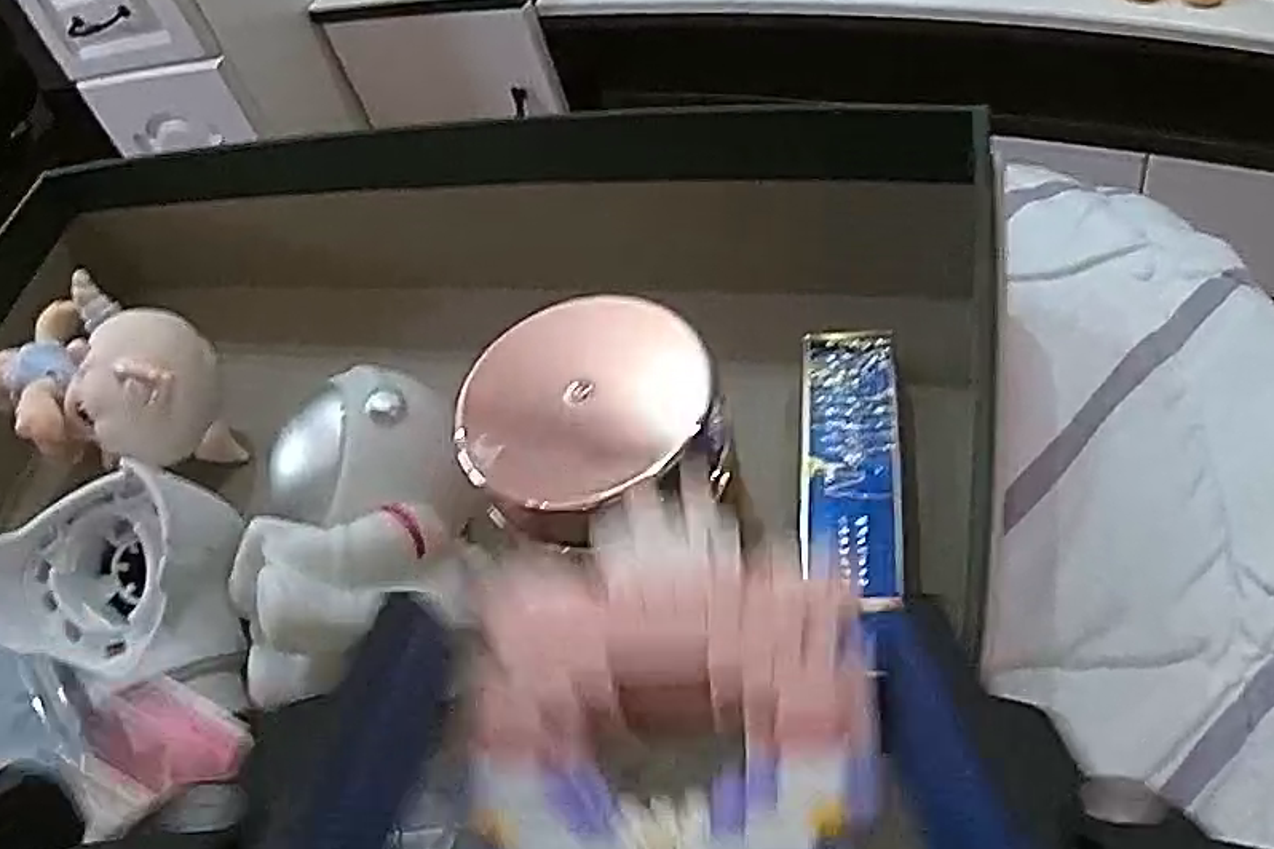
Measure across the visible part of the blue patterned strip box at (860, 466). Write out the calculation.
True span ≈ 2.0 cm
Opposite edges: (800, 468), (902, 465)
Apparent span = √((902 − 800)² + (468 − 465)²) = 102 px
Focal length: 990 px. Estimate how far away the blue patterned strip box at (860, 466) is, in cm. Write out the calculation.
Distance = focal length × true span / apparent span = 990 × 2.0 / 102 = 19.4 cm
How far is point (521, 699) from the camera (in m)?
0.11
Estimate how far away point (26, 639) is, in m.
0.17
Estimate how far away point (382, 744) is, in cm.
9.0
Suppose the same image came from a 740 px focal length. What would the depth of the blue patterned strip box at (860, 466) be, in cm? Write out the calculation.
Distance = focal length × true span / apparent span = 740 × 2.0 / 102 = 14.5 cm
